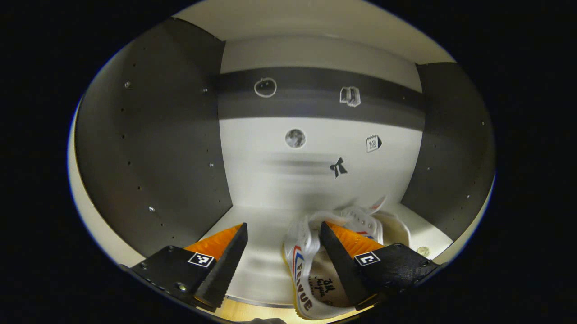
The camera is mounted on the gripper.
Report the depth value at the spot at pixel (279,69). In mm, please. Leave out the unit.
215
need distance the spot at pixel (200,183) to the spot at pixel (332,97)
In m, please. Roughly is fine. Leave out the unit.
0.29
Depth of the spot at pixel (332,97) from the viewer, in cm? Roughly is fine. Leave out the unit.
23
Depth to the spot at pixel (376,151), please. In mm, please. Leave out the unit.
271
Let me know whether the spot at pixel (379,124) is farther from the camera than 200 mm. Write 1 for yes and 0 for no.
1
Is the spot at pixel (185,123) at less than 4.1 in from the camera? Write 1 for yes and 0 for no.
0
